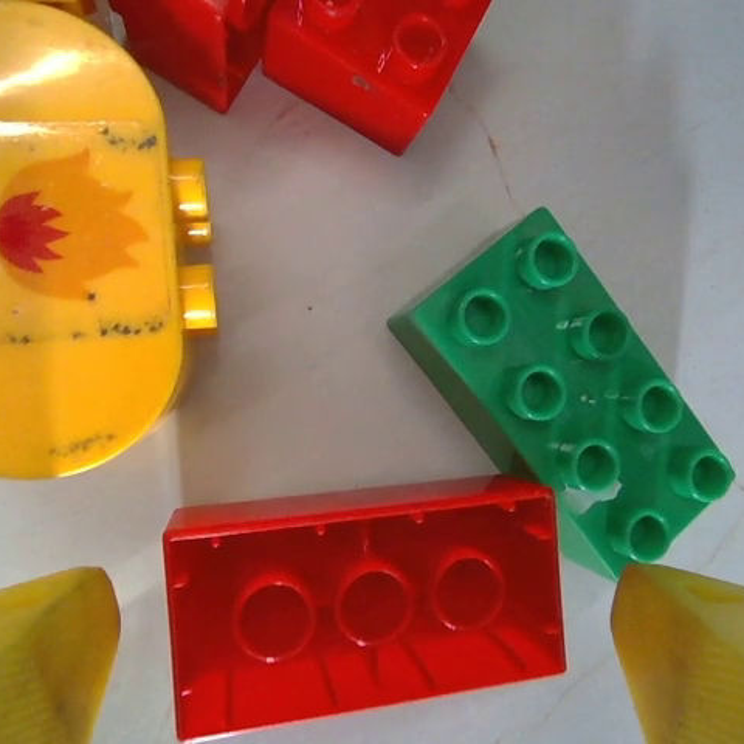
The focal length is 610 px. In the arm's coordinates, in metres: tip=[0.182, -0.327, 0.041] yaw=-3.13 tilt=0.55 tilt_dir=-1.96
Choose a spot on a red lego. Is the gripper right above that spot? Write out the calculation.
Red lego: pixel (351, 600)
Spot straight below the gripper: (358, 590)
Error right in the picture ~ -0.001 m
Error up in the picture ~ -0.002 m
Picture right, in the arm's axes = (cos(yaw), sin(yaw)) = (cos(-3.13), sin(-3.13)) = (-1.000, -0.012)
Picture up, in the arm's axes = (-sin(yaw), cos(yaw)) = (0.012, -1.000)
Move = error right * picture right + error up * picture up = -0.001 * (-1.000, -0.012) + (-0.002) * (0.012, -1.000) = (0.001, 0.002) m
Goal = tip + move = (0.182, -0.327) + (0.001, 0.002) = (0.183, -0.325) m
Length of the move = sqrt(0.001**2 + 0.002**2) = 0.002 m
Lined up (within 0.02 m)? 0.002 < 0.02, so yes
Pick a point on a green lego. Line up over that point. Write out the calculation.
Green lego: pixel (524, 341)
Spot straight below the gripper: (358, 590)
Error right in the picture ~ 0.029 m
Error up in the picture ~ 0.040 m
Picture right, in the arm's axes = (cos(yaw), sin(yaw)) = (cos(-3.13), sin(-3.13)) = (-1.000, -0.012)
Picture up, in the arm's axes = (-sin(yaw), cos(yaw)) = (0.012, -1.000)
Move = error right * picture right + error up * picture up = 0.029 * (-1.000, -0.012) + 0.040 * (0.012, -1.000) = (-0.029, -0.040) m
Goal = tip + move = (0.182, -0.327) + (-0.029, -0.040) = (0.153, -0.367) m
Length of the move = sqrt((-0.029)**2 + (-0.040)**2) = 0.049 m
Lined up before the move (within 0.02 m)? 0.049 >= 0.02, so no
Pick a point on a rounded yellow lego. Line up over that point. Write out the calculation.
Rounded yellow lego: pixel (34, 303)
Spot straight below the gripper: (358, 590)
Error right in the picture ~ -0.045 m
Error up in the picture ~ 0.044 m
Picture right, in the arm's axes = (cos(yaw), sin(yaw)) = (cos(-3.13), sin(-3.13)) = (-1.000, -0.012)
Picture up, in the arm's axes = (-sin(yaw), cos(yaw)) = (0.012, -1.000)
Move = error right * picture right + error up * picture up = -0.045 * (-1.000, -0.012) + 0.044 * (0.012, -1.000) = (0.046, -0.043) m
Goal = tip + move = (0.182, -0.327) + (0.046, -0.043) = (0.228, -0.370) m
Length of the move = sqrt(0.046**2 + (-0.043)**2) = 0.063 m
Lined up before the move (within 0.02 m)? 0.063 >= 0.02, so no
